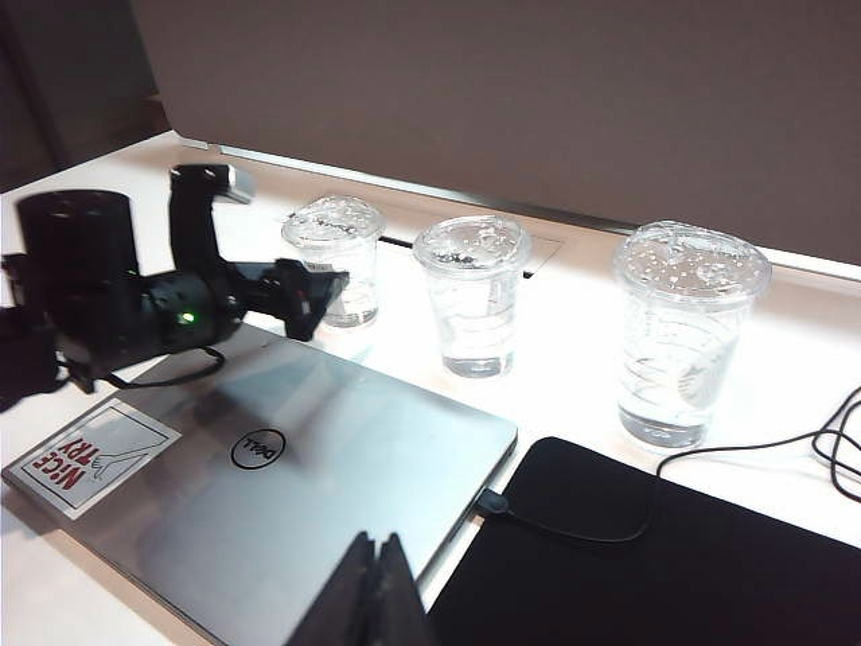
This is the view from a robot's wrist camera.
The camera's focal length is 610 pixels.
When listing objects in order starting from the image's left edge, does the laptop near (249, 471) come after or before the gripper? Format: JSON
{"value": "before"}
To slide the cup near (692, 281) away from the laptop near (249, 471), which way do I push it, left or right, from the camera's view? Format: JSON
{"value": "right"}
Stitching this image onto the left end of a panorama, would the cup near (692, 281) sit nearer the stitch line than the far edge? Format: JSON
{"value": "yes"}
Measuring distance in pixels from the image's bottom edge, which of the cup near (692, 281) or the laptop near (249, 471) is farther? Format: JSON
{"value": "the cup"}
